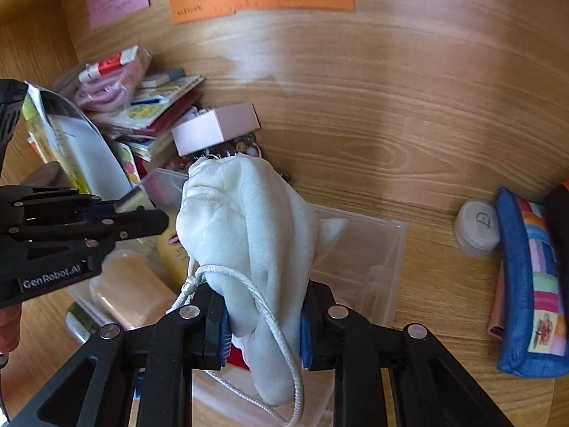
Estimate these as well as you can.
- If the photo were flipped horizontally, which side would the white round case @ (x=476, y=228) be on, left or right?
- left
- To hold on to the white round case @ (x=476, y=228) with a single half-width crop, which side should I cut away, right or left?
- left
